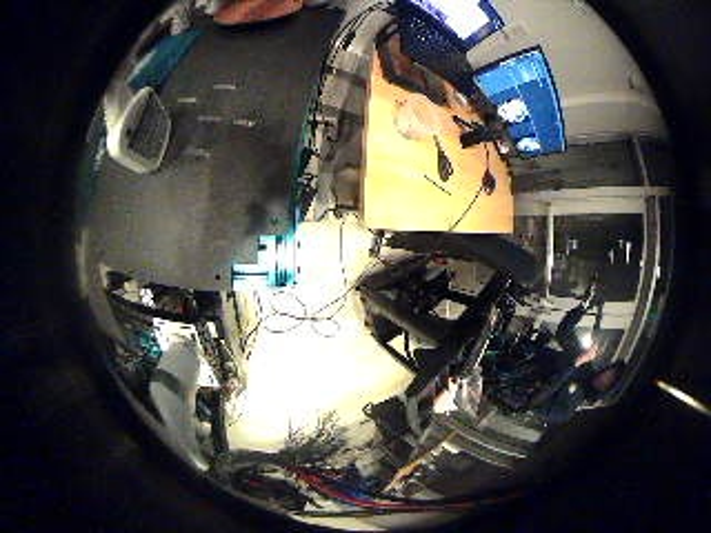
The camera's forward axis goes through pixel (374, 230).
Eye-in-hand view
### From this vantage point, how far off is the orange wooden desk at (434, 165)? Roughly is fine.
About 50 centimeters.

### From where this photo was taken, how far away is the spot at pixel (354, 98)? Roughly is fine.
About 97 centimeters.

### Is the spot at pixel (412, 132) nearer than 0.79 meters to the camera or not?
Yep.

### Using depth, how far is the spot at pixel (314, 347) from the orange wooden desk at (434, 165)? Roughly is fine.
About 132 centimeters.

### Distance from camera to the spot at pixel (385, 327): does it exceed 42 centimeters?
Yep.

